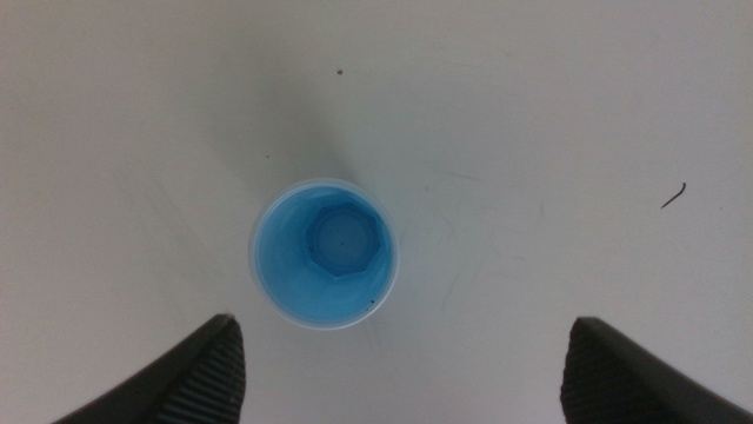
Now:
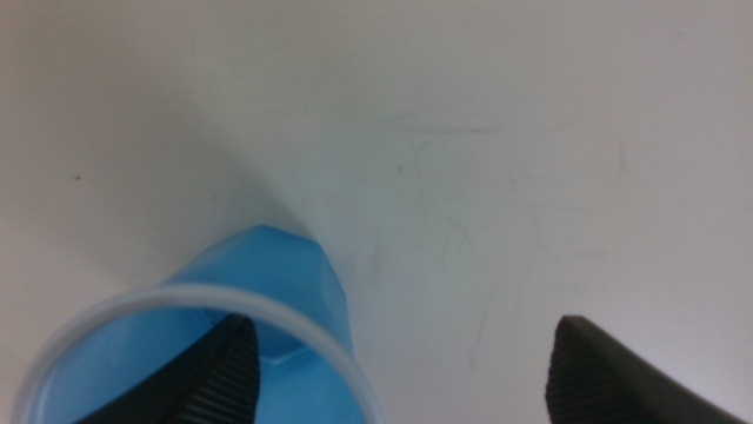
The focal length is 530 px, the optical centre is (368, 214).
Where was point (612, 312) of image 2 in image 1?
[525, 297]
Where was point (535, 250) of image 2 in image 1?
[489, 252]
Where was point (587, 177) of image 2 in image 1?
[522, 219]
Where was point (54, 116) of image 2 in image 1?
[273, 131]
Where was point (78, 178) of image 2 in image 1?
[273, 163]
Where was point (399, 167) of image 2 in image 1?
[428, 193]
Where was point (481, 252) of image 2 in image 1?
[461, 246]
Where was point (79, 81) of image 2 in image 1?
[290, 119]
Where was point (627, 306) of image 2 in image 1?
[534, 296]
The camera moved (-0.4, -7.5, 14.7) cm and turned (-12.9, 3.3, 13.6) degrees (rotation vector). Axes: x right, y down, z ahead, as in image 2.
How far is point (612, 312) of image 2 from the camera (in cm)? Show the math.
Same point in image 1: (525, 297)
Lens distortion: small
Corrected for the turn = (525, 297) rotated by (12.9, -3.3, -13.6) degrees = (493, 143)
Disparity in y = 143 - 312 = -169 px
Pixels from centre = 143 - 214 = -71 px
Depth = (focal length * move down - pixels from centre * move ahead) / disparity = (530 * (-7.5) - (-71) * 14.7) / (-169) = (-3975 - (-1043.7)) / (-169) = -2931.3 / (-169) = 17.3 cm
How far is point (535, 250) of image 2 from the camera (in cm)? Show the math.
Same point in image 1: (489, 252)
Lens distortion: small
Corrected for the turn = (489, 252) rotated by (12.9, -3.3, -13.6) degrees = (450, 107)
Disparity in y = 107 - 250 = -143 px
Pixels from centre = 107 - 214 = -107 px
Depth = (focal length * move down - pixels from centre * move ahead) / disparity = (530 * (-7.5) - (-107) * 14.7) / (-143) = (-3975 - (-1572.9)) / (-143) = -2402.1 / (-143) = 16.8 cm
